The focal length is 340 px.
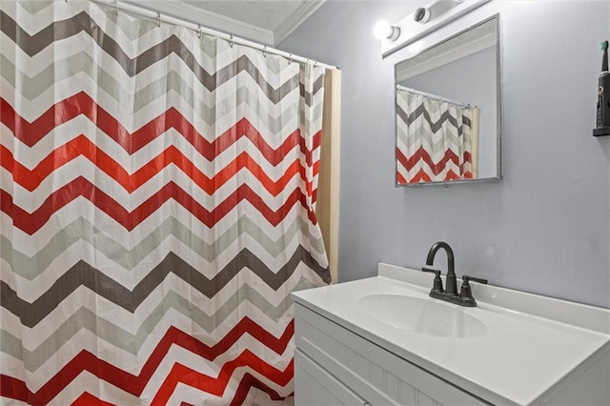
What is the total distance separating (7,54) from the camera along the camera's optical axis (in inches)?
47.6

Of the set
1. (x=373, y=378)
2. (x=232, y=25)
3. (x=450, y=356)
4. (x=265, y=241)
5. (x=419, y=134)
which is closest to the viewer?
(x=450, y=356)

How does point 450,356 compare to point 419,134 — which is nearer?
point 450,356

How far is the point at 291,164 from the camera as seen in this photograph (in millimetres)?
1814

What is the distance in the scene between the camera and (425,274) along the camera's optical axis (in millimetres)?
1377

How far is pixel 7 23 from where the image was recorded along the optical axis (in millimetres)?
1210

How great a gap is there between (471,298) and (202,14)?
7.54 ft

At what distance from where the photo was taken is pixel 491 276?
1189 millimetres

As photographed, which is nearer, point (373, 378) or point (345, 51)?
point (373, 378)

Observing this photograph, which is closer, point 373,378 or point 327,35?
point 373,378

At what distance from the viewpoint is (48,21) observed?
4.18 ft

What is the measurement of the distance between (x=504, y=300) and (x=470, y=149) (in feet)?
1.77

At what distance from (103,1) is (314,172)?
46.8 inches

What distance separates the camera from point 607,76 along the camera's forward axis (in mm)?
897

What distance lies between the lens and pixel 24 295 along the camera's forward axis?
4.10ft

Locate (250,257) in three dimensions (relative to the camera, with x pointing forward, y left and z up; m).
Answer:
(1.69, 0.28, -0.28)

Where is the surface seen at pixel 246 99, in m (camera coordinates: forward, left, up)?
(1.69, 0.29, 0.52)

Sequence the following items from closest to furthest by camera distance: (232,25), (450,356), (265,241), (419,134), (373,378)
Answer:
1. (450,356)
2. (373,378)
3. (419,134)
4. (265,241)
5. (232,25)

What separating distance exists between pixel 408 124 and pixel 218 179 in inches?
36.1

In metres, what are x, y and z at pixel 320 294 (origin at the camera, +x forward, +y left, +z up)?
(1.30, -0.06, -0.36)

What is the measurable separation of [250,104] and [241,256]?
77cm

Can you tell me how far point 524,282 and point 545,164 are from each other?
1.27 ft

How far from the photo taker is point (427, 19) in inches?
52.9
